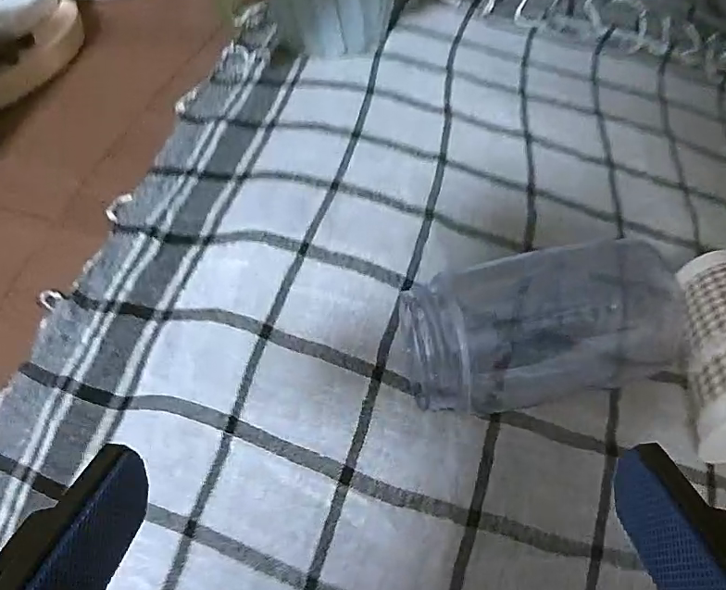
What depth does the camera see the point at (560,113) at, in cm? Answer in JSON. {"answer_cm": 38.2}
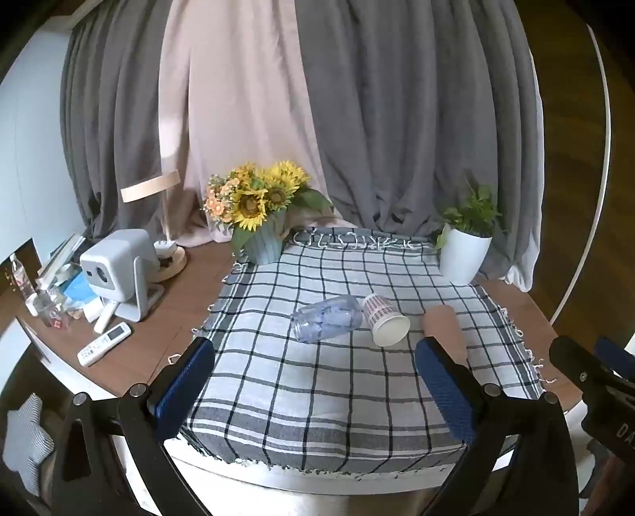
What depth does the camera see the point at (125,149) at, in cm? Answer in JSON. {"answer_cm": 55.4}
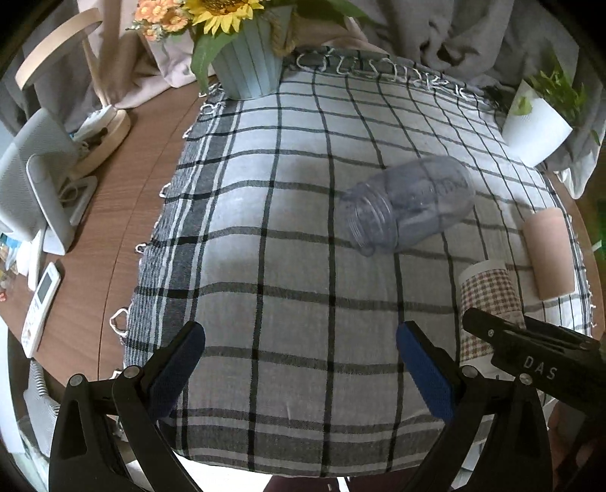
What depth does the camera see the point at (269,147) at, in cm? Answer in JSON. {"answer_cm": 24.6}
